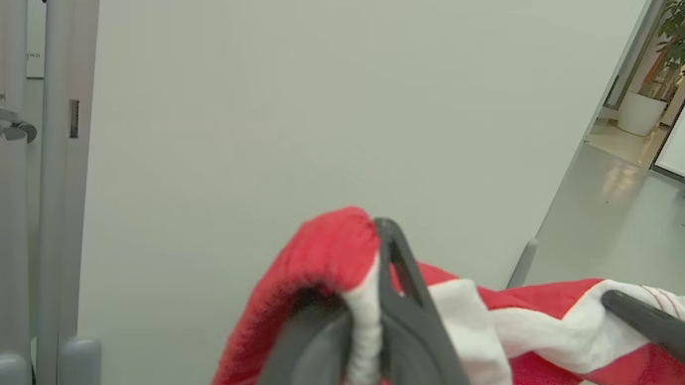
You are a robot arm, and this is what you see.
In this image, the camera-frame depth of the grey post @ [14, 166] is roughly 39.1 cm.
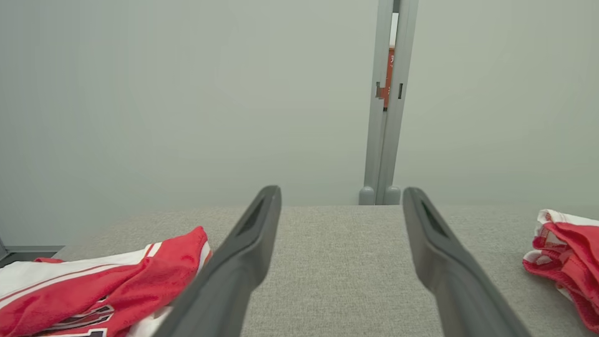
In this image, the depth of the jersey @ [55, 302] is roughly 21.4 cm.
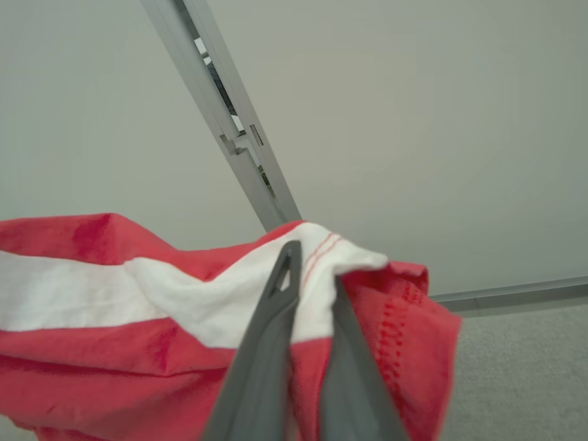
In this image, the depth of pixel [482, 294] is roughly 55.9 cm.
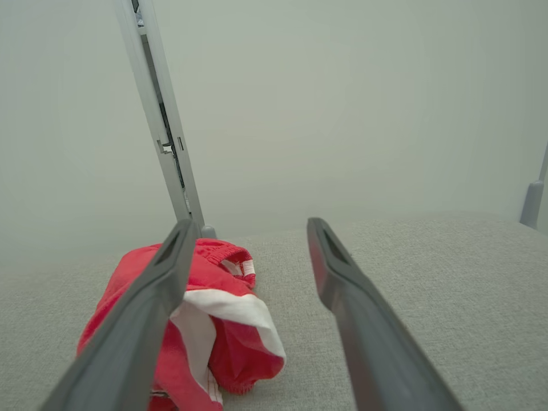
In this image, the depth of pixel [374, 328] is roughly 6.8 cm.
